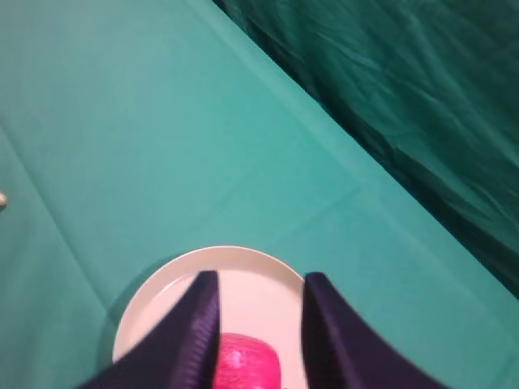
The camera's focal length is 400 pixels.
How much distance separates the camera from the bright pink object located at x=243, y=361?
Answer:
10.8 inches
